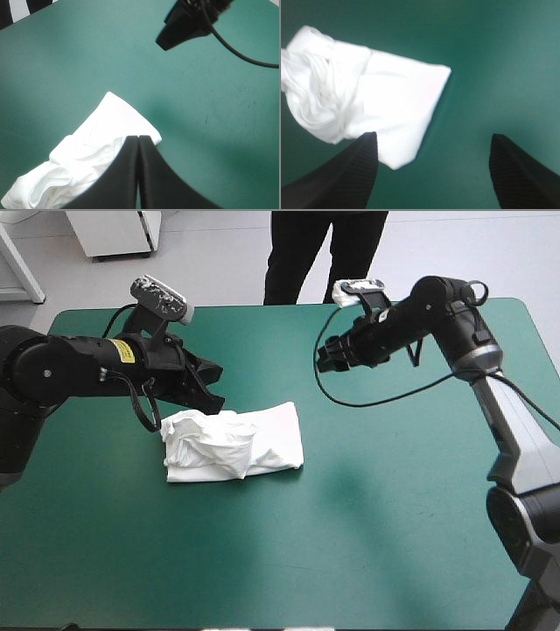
the T-shirt seen at [390, 94] L/R of the fingertips: Left
gripper advance needed to reach the T-shirt seen at [390, 94]: 21.3 cm
